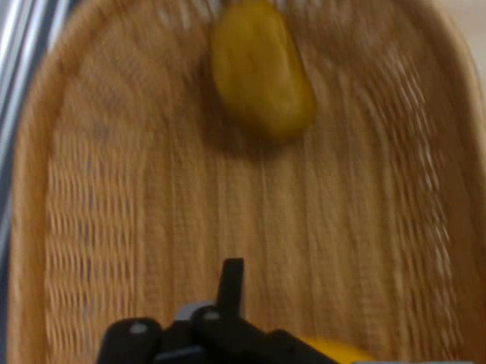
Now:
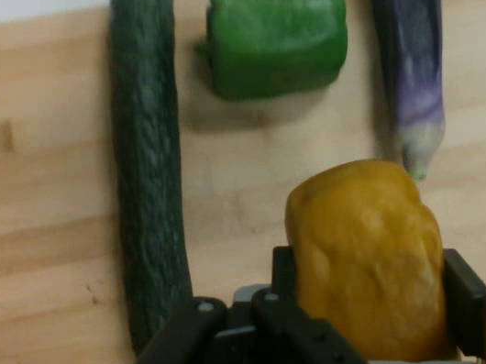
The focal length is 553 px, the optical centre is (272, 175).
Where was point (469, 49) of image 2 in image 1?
out of view
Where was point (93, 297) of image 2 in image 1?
out of view
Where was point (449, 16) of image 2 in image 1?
out of view
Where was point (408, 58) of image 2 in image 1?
out of view
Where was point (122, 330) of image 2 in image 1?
out of view
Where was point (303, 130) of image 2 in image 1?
out of view
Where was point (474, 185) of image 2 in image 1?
out of view
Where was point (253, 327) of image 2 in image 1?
moved
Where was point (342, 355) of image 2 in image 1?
on the gripper
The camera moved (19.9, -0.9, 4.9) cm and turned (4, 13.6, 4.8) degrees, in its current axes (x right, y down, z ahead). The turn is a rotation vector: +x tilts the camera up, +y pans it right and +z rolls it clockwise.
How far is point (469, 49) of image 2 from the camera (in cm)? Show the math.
Match in image 1: out of view, so can't triangulate
Depth: about 34.1 cm
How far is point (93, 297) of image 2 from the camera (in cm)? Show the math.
Match in image 1: out of view, so can't triangulate
Depth: about 30.3 cm
